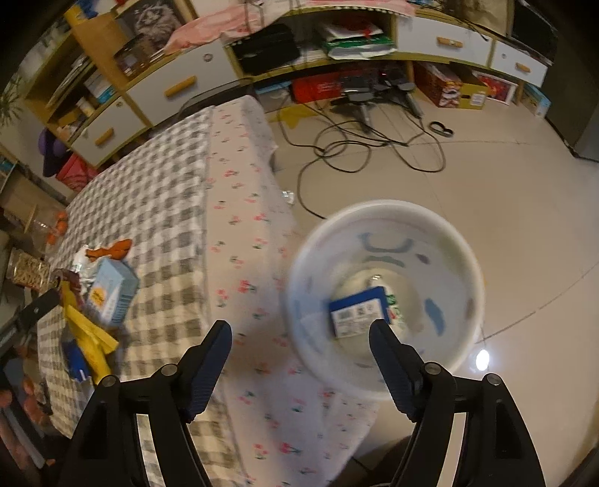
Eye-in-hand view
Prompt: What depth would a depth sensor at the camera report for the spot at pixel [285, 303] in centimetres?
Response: 20.0 cm

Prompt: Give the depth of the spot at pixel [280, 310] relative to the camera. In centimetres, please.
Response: 19.4 cm

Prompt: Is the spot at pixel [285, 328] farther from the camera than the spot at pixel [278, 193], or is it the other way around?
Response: The spot at pixel [278, 193]

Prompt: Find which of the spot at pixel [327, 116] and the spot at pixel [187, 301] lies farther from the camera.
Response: The spot at pixel [327, 116]

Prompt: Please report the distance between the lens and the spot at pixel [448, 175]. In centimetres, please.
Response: 53.2 cm

